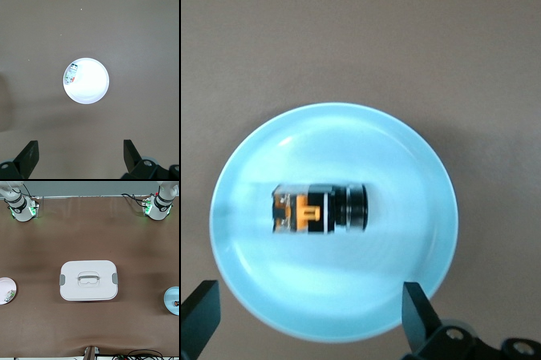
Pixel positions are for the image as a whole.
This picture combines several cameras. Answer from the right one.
the plate at <408, 179> horizontal side vs hand ... right
gap fingertips the switch at <318, 208> ... 65 mm
TCP advance needed to reach the plate at <408, 179> ... 76 mm
wrist image vertical delta from the tool axis to the plate at <408, 179> ... up by 58 mm
